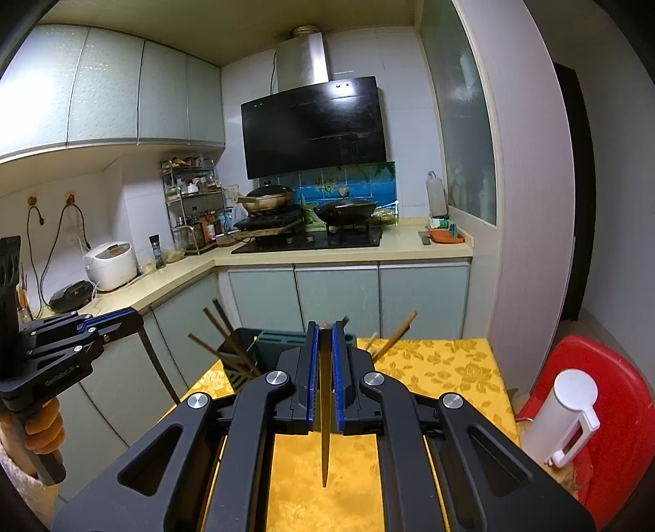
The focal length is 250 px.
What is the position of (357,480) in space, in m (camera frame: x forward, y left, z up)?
(0.265, -0.046, -0.305)

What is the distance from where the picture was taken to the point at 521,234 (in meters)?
0.573

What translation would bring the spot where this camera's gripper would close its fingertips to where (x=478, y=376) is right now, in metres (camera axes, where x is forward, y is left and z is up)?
(0.282, -0.313, -0.184)

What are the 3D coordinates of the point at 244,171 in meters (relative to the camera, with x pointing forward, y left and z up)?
(1.584, 0.558, 0.668)

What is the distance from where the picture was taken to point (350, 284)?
1.058 meters

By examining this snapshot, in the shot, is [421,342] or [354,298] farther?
[354,298]

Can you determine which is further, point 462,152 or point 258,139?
point 258,139

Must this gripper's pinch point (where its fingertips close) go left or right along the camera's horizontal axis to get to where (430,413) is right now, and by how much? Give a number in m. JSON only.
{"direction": "right", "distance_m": 0.031}

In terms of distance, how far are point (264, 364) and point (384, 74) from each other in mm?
1613

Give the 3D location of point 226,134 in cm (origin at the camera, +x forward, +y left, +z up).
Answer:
(151.6, 70.1, 96.0)

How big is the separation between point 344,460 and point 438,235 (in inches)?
37.16

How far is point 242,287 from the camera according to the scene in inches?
47.62

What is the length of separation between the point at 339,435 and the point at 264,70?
1935 millimetres

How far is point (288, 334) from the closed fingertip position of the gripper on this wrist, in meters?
0.270

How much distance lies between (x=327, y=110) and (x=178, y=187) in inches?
37.36

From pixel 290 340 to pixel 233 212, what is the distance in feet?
4.635

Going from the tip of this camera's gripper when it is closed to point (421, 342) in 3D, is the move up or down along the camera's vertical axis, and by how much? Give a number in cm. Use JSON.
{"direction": "down", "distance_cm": 14.3}

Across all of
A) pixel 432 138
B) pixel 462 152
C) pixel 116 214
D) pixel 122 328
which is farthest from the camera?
pixel 432 138

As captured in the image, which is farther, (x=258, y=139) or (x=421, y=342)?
(x=258, y=139)

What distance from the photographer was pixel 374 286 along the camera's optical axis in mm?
1035

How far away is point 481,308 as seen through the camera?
785mm

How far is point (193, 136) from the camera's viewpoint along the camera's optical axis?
4.042 feet

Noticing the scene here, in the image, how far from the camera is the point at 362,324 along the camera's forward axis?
3.645 ft

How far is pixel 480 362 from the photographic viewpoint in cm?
45.0

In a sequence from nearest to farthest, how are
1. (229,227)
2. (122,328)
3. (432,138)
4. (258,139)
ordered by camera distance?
(122,328) < (432,138) < (258,139) < (229,227)

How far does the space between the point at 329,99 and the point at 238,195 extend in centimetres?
89.6

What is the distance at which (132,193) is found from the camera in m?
1.025
